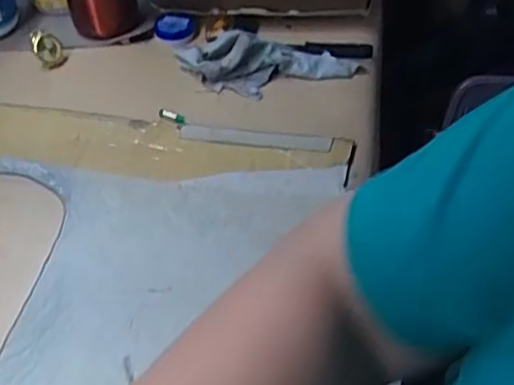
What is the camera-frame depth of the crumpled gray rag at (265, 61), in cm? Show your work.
Opposite edges: (181, 47), (348, 78)
True span parallel to the image plane ≈ 16.2 cm
Span in the image = √((348 − 181)² + (78 − 47)²) = 170 px
Focal length ≈ 630 px
Depth = focal length × true span / span in the image = 630 × 16.2 / 170 = 60.0 cm
